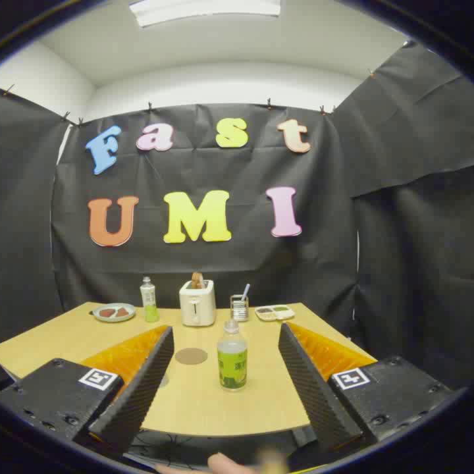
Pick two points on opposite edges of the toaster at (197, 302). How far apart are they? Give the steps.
Physical size ~ 13.5 cm
Edge pixels: (179, 304), (214, 301)
Size in pixels = sqrt((214 - 179)**2 + (304 - 301)**2) = 35 px
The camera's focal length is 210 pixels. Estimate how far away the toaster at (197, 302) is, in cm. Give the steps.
Depth = focal length * physical size / size in pixels = 210 * 13.5 / 35 = 81.0 cm
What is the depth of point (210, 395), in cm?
33.8
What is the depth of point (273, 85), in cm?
114.5
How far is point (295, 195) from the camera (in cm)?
108.5
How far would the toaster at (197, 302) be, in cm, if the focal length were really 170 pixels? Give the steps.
Depth = focal length * physical size / size in pixels = 170 * 13.5 / 35 = 65.6 cm
